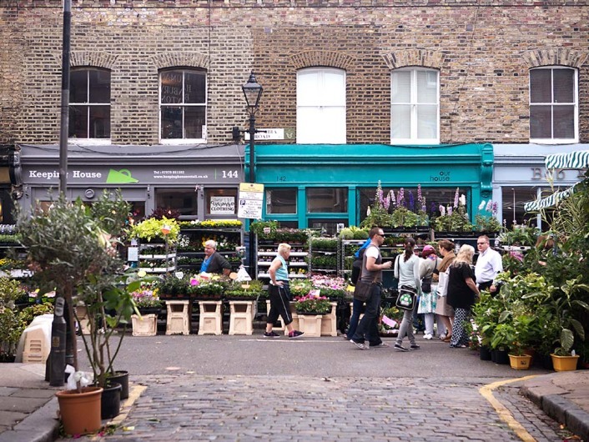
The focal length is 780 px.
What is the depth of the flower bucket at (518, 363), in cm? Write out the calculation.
Endpoints: (509, 362), (531, 362)
Physical span ≈ 31.3 cm
Span in the image = 531 - 509 = 22 px
Depth = focal length · physical span / span in the image = 780 · 31.3 / 22 = 1109.7 cm
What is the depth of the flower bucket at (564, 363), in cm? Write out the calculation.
Endpoints: (551, 357), (578, 358)
Physical span ≈ 38.5 cm
Span in the image = √((578 - 551)² + (358 - 357)²) = 27 px
Depth = focal length · physical span / span in the image = 780 · 38.5 / 27 = 1112.2 cm
